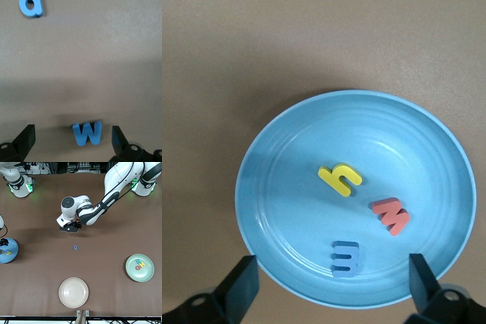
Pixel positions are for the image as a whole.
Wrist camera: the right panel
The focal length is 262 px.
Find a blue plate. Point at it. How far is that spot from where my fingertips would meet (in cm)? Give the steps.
Where the fingertips would meet: pixel (333, 258), depth ≈ 16.4 cm
Blue plate: pixel (269, 203), depth ≈ 22.9 cm
Forward = object depth − fingertip depth = 22.9 − 16.4 = 6.5 cm
Right of the fingertips ≈ -6.1 cm
Down from the fingertips ≈ -2.5 cm
Total distance = √(forward² + right² + down²) = √(6.5² + (-6.1)² + (-2.5)²) = 9.3 cm
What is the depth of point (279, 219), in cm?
23.5
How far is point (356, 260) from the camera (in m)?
0.245
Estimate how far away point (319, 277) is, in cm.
24.9
